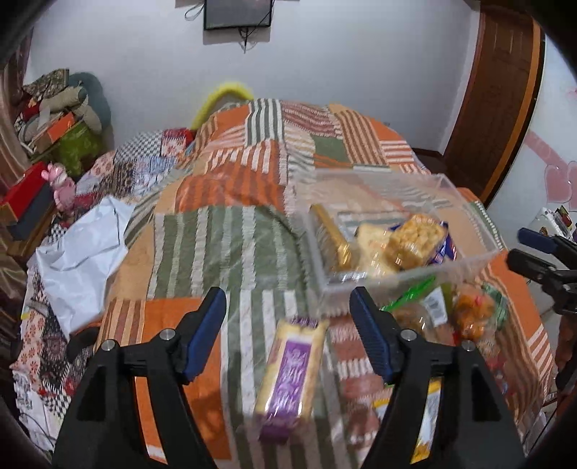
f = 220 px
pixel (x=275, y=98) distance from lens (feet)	4
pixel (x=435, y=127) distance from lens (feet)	6
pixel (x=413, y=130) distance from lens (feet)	6
